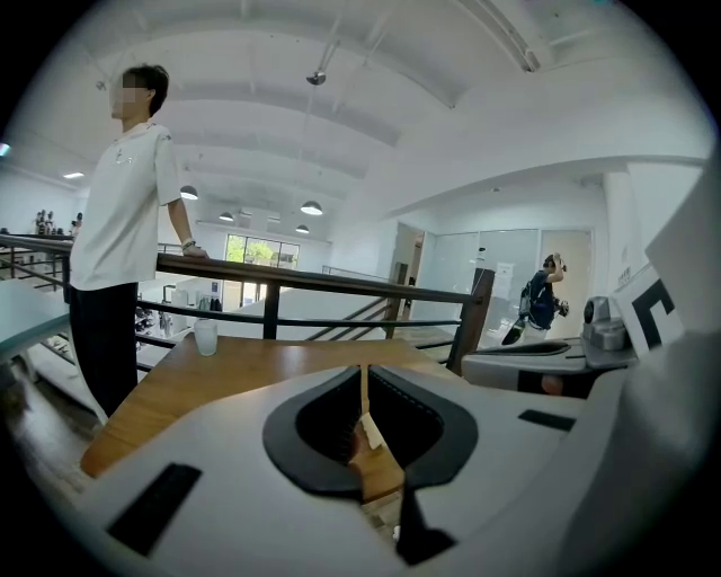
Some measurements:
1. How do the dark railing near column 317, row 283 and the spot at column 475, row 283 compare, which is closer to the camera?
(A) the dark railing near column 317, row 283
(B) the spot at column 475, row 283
(A) the dark railing near column 317, row 283
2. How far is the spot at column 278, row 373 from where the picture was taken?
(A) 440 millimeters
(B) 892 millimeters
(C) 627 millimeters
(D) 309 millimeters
(A) 440 millimeters
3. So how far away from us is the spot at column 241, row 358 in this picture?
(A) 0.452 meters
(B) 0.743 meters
(A) 0.452 meters
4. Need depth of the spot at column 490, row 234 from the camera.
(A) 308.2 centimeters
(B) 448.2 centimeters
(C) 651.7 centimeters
(A) 308.2 centimeters
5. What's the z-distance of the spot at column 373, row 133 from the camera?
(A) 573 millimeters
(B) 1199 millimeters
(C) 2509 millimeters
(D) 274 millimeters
(C) 2509 millimeters
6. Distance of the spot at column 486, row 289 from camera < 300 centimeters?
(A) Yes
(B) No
(A) Yes
